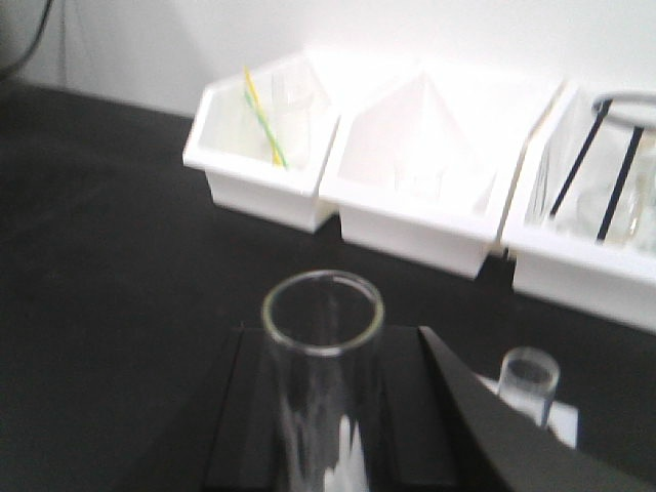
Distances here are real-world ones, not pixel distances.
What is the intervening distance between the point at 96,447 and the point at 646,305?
37.5 centimetres

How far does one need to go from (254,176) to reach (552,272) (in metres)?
0.269

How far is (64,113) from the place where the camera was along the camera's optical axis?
0.819 m

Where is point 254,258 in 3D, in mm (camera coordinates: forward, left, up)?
(463, 67, -28)

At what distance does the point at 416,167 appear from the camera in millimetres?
615

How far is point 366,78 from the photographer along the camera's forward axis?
0.617 metres

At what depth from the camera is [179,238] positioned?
0.494 m

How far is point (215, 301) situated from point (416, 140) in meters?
0.319

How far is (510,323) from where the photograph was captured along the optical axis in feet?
1.266

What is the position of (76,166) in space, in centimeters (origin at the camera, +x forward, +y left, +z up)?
(64.5, 31.7, 7.9)

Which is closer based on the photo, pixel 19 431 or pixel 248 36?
pixel 19 431

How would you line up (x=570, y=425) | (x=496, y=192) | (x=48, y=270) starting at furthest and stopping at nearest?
1. (x=48, y=270)
2. (x=496, y=192)
3. (x=570, y=425)

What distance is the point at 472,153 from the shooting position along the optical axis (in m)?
0.590

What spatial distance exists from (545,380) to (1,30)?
42.61 inches

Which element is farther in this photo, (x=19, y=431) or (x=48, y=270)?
(x=48, y=270)

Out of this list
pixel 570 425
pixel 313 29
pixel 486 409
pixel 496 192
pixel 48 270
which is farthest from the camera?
pixel 313 29

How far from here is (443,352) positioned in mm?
101

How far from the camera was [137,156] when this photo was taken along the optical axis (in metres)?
0.671

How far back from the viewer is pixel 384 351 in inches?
3.85

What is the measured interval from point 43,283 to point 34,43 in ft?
2.155

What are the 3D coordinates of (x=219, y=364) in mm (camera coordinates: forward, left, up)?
(100, 21, -27)

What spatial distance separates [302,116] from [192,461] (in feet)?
1.552

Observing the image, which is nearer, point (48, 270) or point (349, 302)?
point (349, 302)
